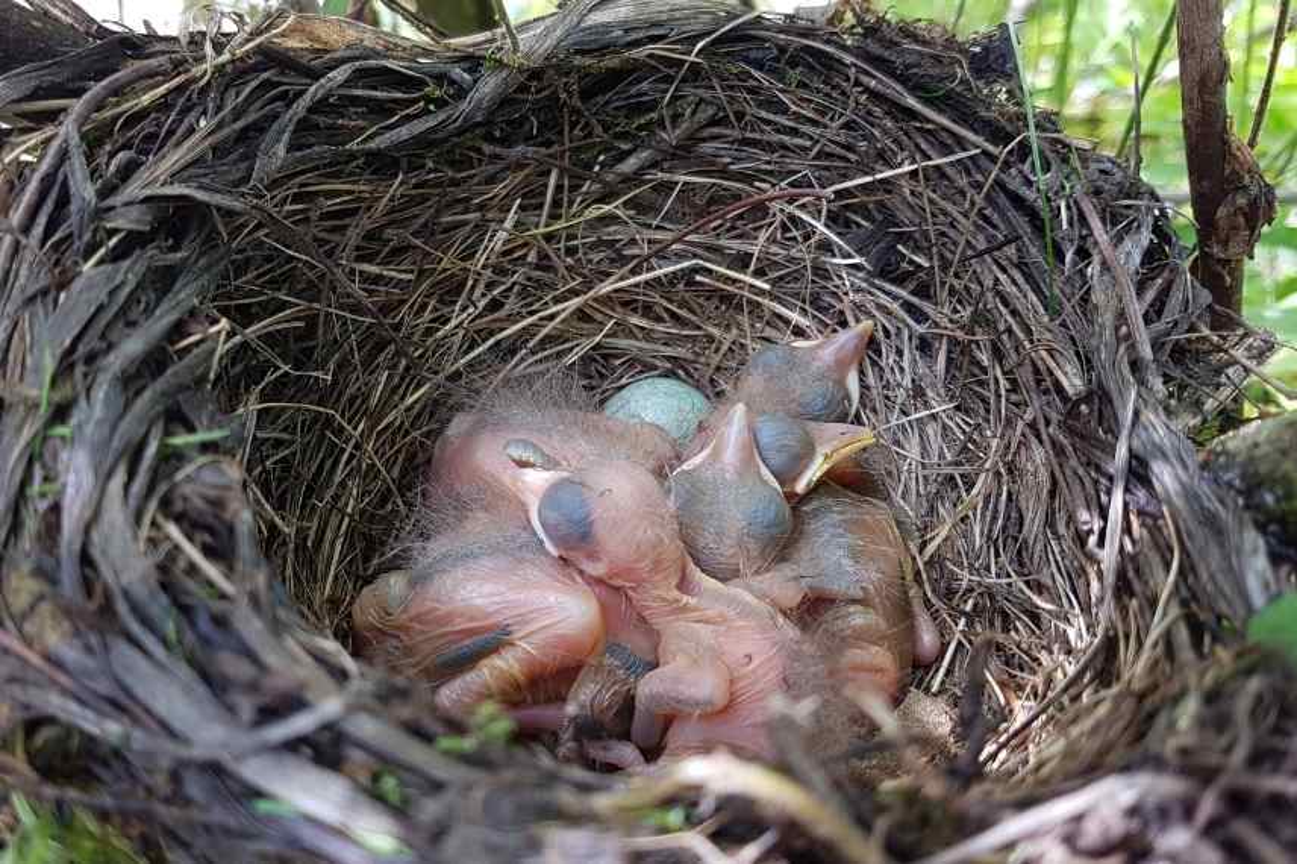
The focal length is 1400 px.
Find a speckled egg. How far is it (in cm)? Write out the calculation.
Location: (661, 405)
Edge pixels: (609, 399), (706, 413)
Size in pixels = sqrt((706 - 609)^2 + (413 - 399)^2) = 98 px
Physical size ≈ 2.3 cm
Distance from the camera = focal length * physical size / size in pixels = 1400 * 2.3 / 98 = 32.9 cm
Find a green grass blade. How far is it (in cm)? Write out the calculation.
Location: (1037, 167)
Edge pixels: (1009, 21), (1058, 313)
Size in pixels = sqrt((1058 - 1009)^2 + (313 - 21)^2) = 296 px
Physical size ≈ 6.3 cm
Distance from the camera = focal length * physical size / size in pixels = 1400 * 6.3 / 296 = 29.8 cm
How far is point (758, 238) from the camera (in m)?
0.349
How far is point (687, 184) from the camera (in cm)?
34.8
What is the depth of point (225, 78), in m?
0.286
